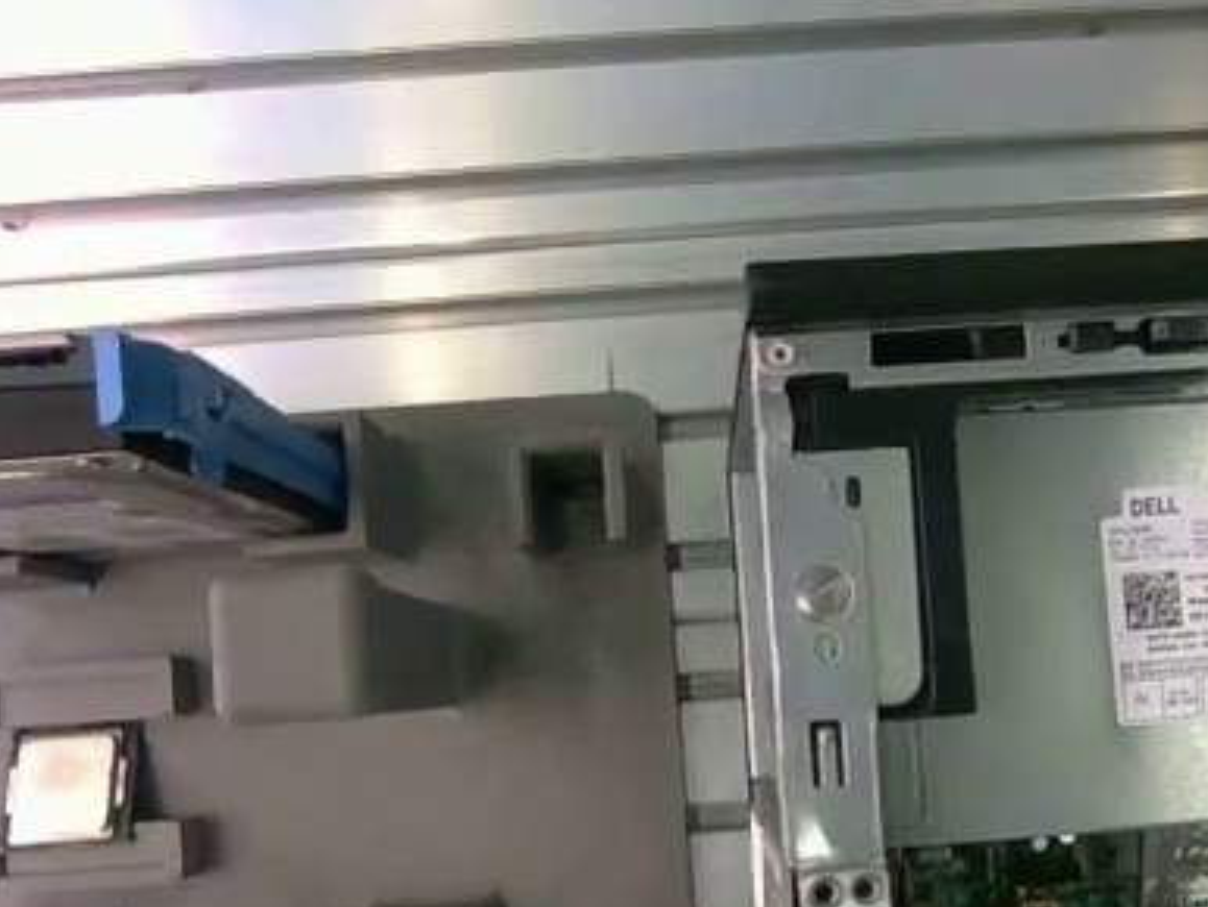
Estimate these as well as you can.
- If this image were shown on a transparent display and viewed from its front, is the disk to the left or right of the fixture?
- Left
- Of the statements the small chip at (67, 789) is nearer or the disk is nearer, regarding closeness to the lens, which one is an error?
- The small chip is nearer
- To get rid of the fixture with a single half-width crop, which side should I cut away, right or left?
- Left
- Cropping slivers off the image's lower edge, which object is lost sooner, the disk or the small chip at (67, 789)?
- The small chip
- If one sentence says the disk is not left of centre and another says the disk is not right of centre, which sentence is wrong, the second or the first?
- The first
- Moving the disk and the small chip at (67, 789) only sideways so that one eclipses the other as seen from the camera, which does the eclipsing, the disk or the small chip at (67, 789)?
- The disk
